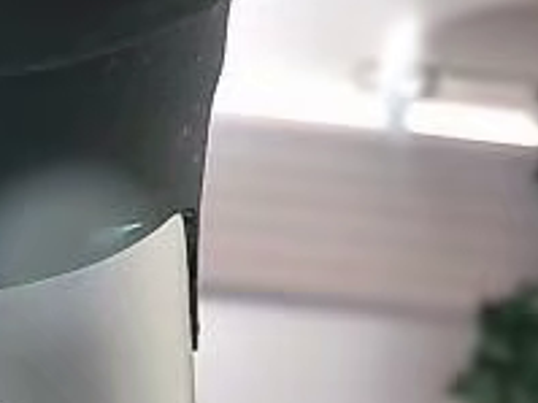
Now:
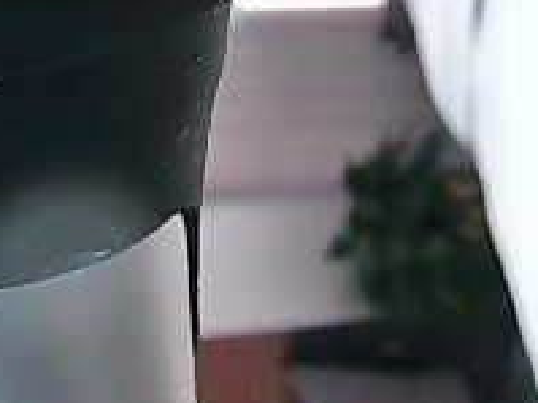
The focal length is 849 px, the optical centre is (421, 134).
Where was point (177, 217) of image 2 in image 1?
on the gripper
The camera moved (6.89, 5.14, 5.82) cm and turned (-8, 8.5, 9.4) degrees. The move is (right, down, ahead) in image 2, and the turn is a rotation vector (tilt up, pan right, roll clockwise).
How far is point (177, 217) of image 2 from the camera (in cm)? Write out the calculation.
In image 1: it moves with the camera, so can't triangulate
Depth by eye ≈ 7.4 cm
